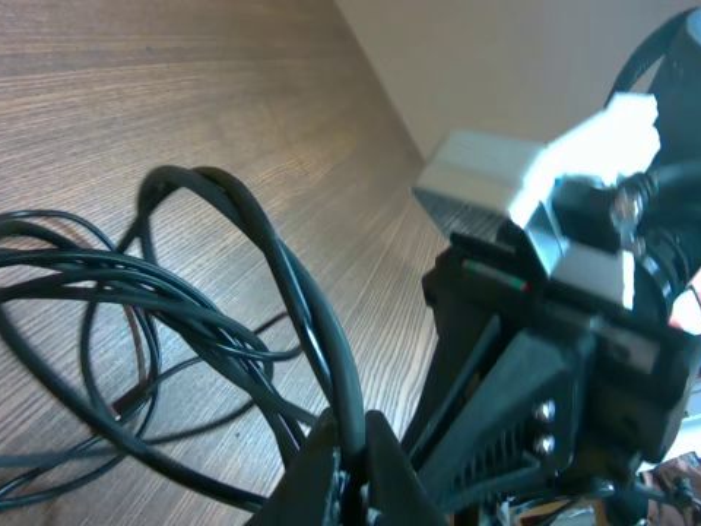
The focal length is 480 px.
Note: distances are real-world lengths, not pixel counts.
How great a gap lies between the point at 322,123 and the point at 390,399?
1.112 feet

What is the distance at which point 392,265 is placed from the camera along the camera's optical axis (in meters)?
0.594

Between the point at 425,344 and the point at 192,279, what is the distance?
350mm

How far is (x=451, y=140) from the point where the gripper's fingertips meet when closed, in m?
0.092

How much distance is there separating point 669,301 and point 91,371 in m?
0.267

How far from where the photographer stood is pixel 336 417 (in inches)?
3.20

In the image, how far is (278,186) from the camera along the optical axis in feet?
1.464

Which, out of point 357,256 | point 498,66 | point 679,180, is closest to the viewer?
point 679,180

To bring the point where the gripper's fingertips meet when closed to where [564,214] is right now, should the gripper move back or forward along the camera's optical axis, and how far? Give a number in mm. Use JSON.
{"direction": "forward", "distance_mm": 38}

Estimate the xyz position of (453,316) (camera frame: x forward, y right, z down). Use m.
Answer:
(0.176, 0.038, 0.020)

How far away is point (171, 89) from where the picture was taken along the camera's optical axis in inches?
14.61

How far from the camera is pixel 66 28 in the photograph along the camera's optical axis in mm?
308

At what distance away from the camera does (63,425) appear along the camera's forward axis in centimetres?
21.4

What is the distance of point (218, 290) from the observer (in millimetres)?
328

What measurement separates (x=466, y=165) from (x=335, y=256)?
34.7 cm

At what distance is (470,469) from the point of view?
0.516ft

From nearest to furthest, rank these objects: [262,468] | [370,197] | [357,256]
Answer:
[262,468] < [357,256] < [370,197]

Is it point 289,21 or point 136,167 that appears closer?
point 136,167

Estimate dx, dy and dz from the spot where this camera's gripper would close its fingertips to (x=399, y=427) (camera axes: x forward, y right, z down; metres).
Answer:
(0.360, 0.047, 0.125)

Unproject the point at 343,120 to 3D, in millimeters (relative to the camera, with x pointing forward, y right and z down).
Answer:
(654, -9, -196)

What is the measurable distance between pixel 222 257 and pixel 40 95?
0.145 metres

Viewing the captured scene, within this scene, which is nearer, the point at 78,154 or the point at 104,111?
the point at 78,154

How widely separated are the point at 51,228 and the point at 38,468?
11.7cm

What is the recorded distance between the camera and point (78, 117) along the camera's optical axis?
0.288m

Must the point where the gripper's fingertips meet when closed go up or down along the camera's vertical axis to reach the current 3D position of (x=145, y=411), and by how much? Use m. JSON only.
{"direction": "down", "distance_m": 0.044}

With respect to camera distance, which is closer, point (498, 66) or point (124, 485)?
point (124, 485)

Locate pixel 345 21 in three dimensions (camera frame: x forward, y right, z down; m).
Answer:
(0.846, -0.009, -0.432)
